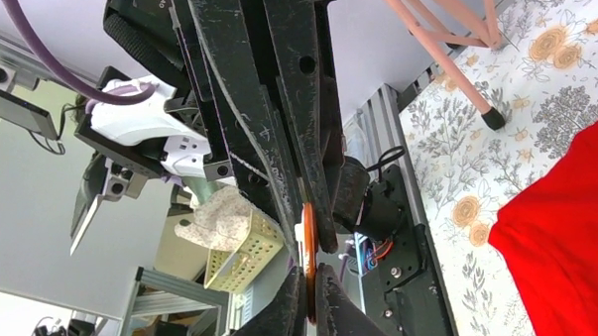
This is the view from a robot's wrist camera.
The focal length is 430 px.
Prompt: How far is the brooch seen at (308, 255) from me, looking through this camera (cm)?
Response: 13.9 centimetres

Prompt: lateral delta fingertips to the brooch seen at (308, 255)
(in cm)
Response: 0.1 centimetres to the left

